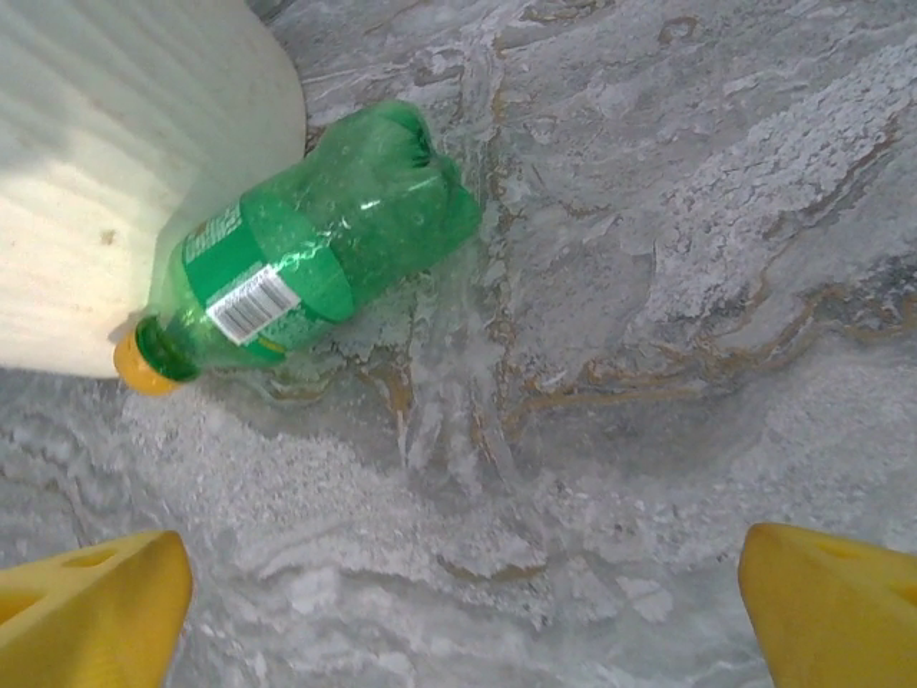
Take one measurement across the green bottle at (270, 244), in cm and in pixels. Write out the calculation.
Actual size ~ 5.6 cm
Edges: (240, 198), (327, 330)
Size in pixels = sqrt((327 - 240)**2 + (330 - 198)**2) = 158 px
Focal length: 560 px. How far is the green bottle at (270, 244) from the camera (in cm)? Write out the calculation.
Depth = focal length * actual size / size in pixels = 560 * 5.6 / 158 = 19.8 cm
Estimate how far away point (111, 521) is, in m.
0.268
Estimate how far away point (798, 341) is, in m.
0.173
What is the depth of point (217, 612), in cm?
23.1
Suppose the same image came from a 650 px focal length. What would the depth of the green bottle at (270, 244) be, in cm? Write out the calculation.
Depth = focal length * actual size / size in pixels = 650 * 5.6 / 158 = 23.0 cm
